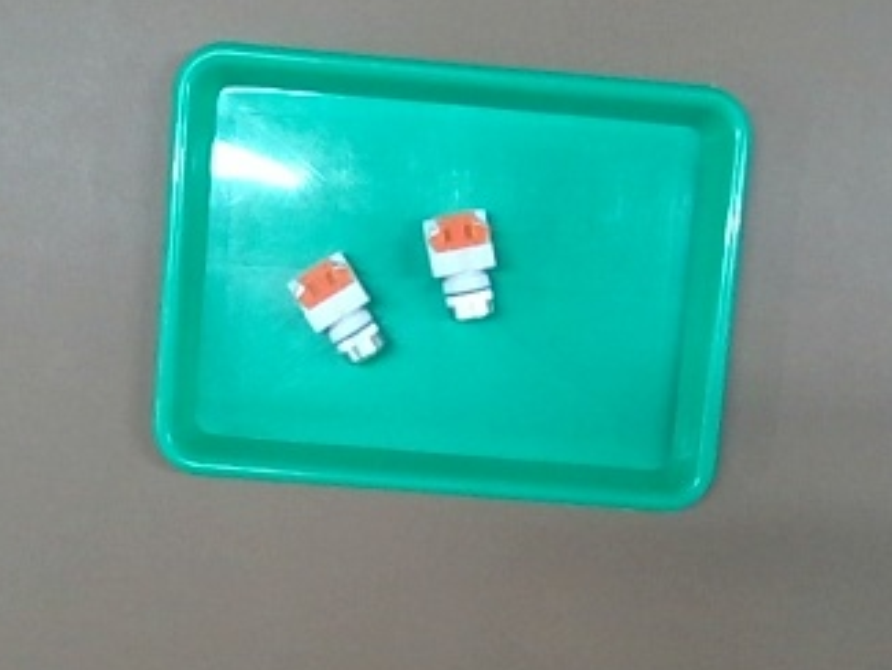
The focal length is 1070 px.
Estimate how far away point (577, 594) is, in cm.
67.6
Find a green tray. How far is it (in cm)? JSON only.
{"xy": [583, 394], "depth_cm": 66.2}
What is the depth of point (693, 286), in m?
0.65
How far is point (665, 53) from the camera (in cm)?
64.4
